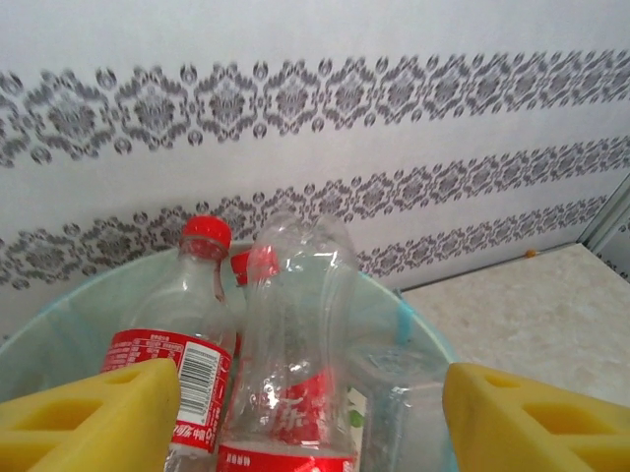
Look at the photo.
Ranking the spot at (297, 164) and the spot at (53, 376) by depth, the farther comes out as the spot at (297, 164).
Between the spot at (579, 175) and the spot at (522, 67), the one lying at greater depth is the spot at (579, 175).
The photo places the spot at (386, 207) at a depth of 512 millimeters.
